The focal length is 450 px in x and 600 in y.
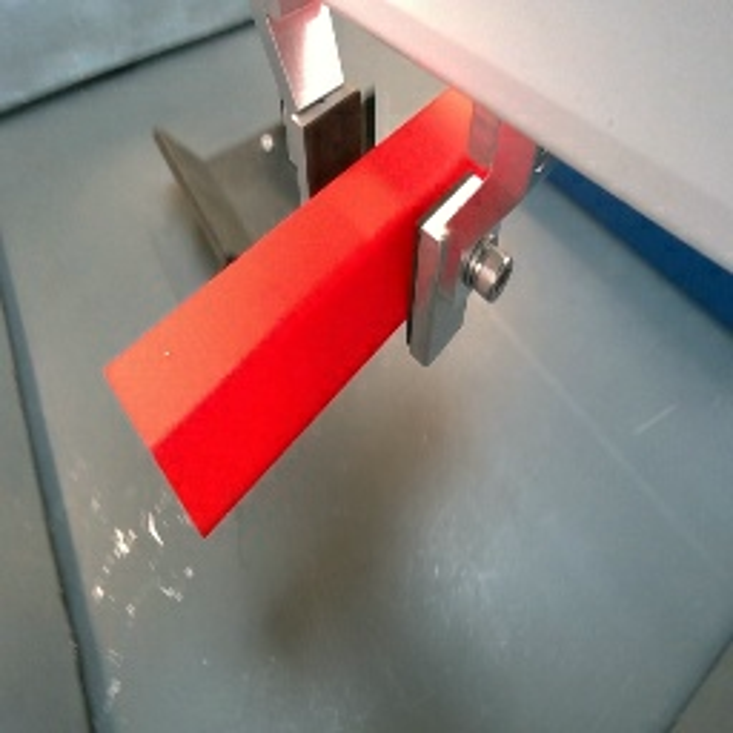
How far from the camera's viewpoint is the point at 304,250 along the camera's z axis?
0.119 m

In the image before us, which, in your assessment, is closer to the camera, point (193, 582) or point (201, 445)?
point (201, 445)

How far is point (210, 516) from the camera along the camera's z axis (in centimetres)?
11.4

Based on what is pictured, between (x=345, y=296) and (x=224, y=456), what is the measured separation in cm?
4.4

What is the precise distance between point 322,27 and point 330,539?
15.9 cm

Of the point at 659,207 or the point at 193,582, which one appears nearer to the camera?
the point at 659,207

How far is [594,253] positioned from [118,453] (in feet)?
0.999

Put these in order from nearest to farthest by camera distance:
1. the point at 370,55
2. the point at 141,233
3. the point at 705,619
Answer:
the point at 705,619
the point at 141,233
the point at 370,55

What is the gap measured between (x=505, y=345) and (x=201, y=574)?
0.187 meters

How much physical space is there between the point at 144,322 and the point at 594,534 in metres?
0.265

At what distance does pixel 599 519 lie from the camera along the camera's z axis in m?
0.212

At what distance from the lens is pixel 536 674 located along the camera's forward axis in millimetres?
183

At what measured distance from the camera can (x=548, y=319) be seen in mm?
271

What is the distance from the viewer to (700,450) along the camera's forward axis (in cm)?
22.8

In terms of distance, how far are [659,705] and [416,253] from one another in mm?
171

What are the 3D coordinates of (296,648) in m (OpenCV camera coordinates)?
(-0.026, 0.090, 0.189)

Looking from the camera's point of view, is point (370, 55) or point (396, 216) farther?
point (370, 55)

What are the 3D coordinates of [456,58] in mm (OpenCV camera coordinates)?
(17, -41, 78)

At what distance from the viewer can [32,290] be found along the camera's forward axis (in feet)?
0.951

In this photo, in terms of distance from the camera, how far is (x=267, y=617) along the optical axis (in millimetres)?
196

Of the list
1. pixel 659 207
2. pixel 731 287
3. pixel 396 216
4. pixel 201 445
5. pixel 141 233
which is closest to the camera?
pixel 659 207

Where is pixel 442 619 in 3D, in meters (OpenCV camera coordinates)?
(0.037, 0.083, 0.193)

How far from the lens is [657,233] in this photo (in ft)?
0.911
